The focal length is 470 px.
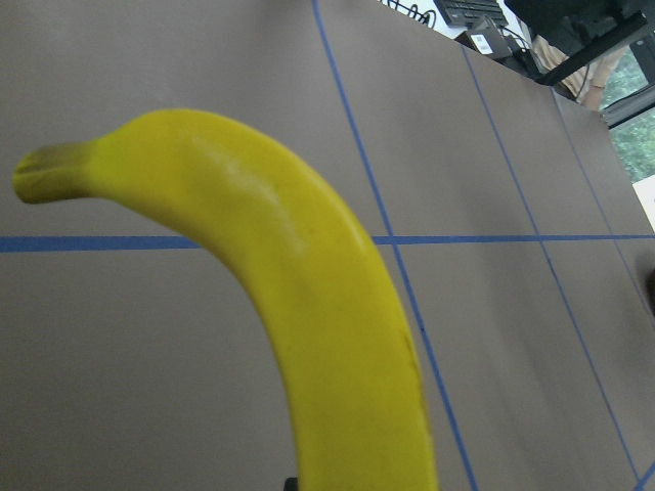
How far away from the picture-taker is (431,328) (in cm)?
52.6

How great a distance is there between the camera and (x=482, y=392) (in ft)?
1.787

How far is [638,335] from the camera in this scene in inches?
37.63

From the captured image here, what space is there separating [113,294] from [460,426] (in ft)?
1.213

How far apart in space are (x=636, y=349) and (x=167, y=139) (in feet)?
3.434

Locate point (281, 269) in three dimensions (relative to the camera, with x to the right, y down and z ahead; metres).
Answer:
(-0.010, 0.005, 0.102)

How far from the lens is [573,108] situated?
4.117 ft

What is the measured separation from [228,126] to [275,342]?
0.176 ft

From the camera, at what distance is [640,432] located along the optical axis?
78.5cm

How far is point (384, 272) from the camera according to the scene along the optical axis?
0.109 metres

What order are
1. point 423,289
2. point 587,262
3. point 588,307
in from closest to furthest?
point 423,289
point 588,307
point 587,262

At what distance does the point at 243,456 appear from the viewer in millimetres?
335

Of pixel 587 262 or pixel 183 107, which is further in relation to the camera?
pixel 587 262

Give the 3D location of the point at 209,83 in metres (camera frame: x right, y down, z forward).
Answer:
(-0.110, -0.154, 0.444)

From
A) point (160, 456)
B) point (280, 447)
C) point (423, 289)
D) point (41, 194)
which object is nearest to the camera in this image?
point (41, 194)

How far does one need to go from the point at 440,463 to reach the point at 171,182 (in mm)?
439

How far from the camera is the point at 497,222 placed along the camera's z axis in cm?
72.9

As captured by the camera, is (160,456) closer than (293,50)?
Yes

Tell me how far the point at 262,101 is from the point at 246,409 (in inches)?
11.75

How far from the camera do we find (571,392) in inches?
26.82

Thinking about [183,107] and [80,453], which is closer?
[80,453]

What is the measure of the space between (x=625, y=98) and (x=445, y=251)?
3.887 feet

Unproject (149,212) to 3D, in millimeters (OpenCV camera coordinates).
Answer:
(-45, -9, 120)
